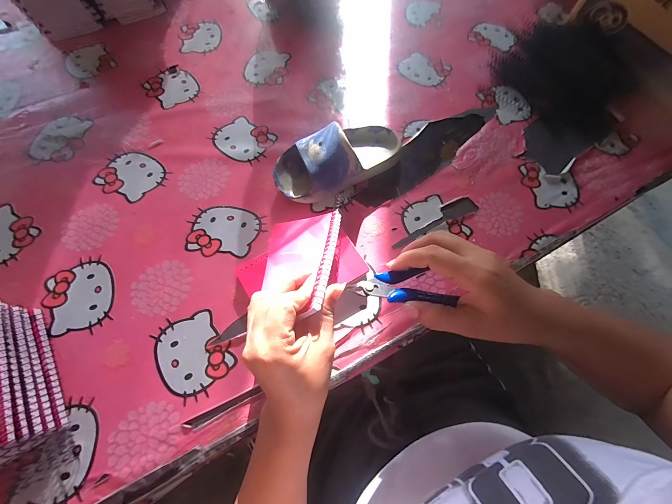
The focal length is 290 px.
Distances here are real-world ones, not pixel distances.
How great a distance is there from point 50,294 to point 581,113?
29.71 inches

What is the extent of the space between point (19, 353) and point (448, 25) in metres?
0.757

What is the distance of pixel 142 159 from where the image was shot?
397mm

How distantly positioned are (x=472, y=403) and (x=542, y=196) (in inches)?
11.39

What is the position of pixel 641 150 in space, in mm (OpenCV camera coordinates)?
(442, -146, 414)

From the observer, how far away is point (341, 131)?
1.117 feet

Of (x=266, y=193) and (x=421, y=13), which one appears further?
(x=421, y=13)

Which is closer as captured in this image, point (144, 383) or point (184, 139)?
point (144, 383)

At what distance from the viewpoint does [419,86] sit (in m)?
0.461

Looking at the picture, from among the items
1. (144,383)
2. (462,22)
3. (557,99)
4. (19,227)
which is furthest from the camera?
(462,22)

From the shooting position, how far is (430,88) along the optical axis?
458mm

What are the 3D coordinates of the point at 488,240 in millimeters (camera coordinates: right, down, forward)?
(191, -14, 361)

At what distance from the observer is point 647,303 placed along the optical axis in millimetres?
1218

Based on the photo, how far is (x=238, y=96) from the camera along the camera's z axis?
17.53 inches

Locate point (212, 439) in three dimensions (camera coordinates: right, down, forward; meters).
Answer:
(-0.118, 0.179, 0.274)

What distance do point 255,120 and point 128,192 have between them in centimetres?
20.0

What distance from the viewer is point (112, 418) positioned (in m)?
0.280

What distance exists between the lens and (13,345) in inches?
10.41

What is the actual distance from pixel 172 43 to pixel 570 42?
0.658 meters

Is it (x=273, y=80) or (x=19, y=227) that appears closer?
(x=19, y=227)

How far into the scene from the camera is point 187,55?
0.476m

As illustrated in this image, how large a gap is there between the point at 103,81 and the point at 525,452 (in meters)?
0.692

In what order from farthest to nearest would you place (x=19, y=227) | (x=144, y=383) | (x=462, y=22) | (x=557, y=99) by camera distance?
(x=462, y=22) → (x=557, y=99) → (x=19, y=227) → (x=144, y=383)
